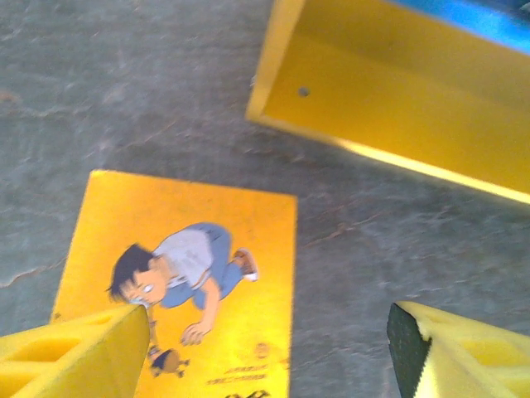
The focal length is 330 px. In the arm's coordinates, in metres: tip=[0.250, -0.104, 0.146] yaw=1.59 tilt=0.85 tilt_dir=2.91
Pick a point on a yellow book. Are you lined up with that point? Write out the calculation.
Yellow book: at (201, 253)
Going straight down, the gripper lands at: (214, 323)
Offset right in the picture ~ -0.011 m
Offset up in the picture ~ 0.043 m
Picture right, in the arm's axes = (cos(yaw), sin(yaw)) = (cos(1.59), sin(1.59)) = (-0.019, 1.000)
Picture up, in the arm's axes = (-sin(yaw), cos(yaw)) = (-1.000, -0.019)
Move = offset right * picture right + offset up * picture up = -0.011 * (-0.019, 1.000) + 0.043 * (-1.000, -0.019) = (-0.043, -0.012) m
New position = tip + move = (0.250, -0.104) + (-0.043, -0.012) = (0.207, -0.116) m
Distance to move = sqrt((-0.043)**2 + (-0.012)**2) = 0.045 m
Lined up (within 0.02 m)? 0.045 >= 0.02, so no
